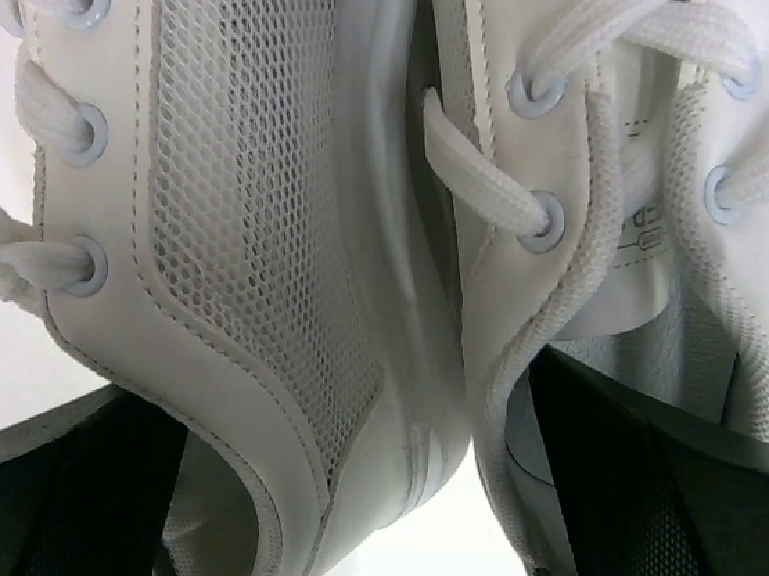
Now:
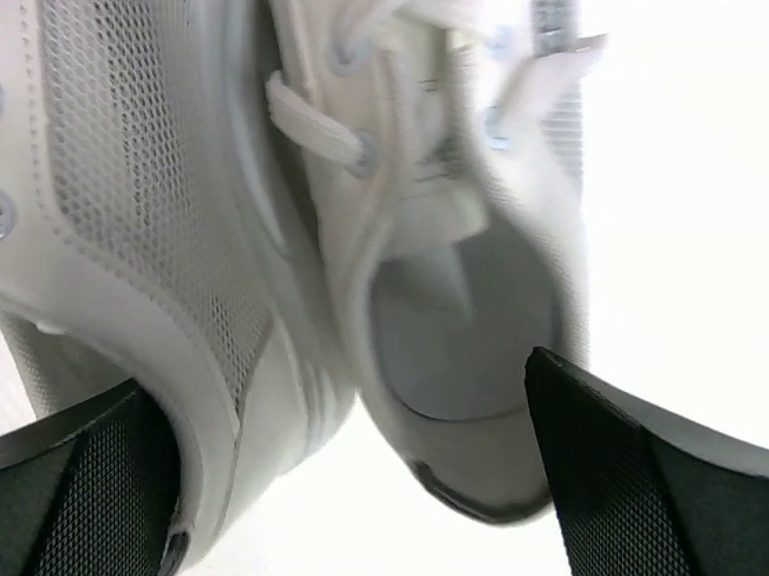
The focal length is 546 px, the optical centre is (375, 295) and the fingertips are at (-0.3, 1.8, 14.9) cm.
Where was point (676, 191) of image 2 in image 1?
out of view
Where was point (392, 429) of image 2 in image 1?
[513, 530]
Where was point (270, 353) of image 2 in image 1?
[375, 417]
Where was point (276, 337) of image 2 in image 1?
[384, 396]
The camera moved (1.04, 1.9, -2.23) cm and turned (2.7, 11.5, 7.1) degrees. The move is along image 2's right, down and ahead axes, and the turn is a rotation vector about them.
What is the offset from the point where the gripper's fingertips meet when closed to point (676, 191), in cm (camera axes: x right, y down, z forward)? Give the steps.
Match in image 1: out of view, so can't triangulate
Depth by eye ≈ 19.3 cm
Right of the camera ≈ 10.8 cm
Down from the camera ≈ -3.7 cm
Offset = (right, down, depth) - fingertips = (10.8, -3.7, 19.3) - (-0.3, 1.8, 14.9) = (11.1, -5.5, 4.4) cm
If I closed now, would that point be between the fingertips? no
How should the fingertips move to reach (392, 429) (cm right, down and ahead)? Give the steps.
Match in image 1: (513, 530)
Lens distortion: small
Without the rotation = (513, 530) rotated by (-2.7, -11.5, -7.1) degrees = (431, 540)
Parallax in y = 540 - 429 = 111 px
Pixels from centre = 540 - 295 = 245 px
Depth = (focal length · move down - pixels from centre · move ahead) / parallax = (546 · 1.9 - 245 · (-2.23)) / 111 = (1037.4 - (-546.35)) / 111 = 1583.75 / 111 = 14.3 cm
Right of the camera = (x - centre x) · depth / focal length = (392 - 375) · 14.3 / 546 = 0.4 cm
Down from the camera = (y - centre y) · depth / focal length = (429 - 295) · 14.3 / 546 = 3.5 cm
Offset = (right, down, depth) - fingertips = (0.4, 3.5, 14.3) - (-0.3, 1.8, 14.9) = (0.7, 1.7, -0.6) cm
If I closed now, would that point be between the fingertips? yes
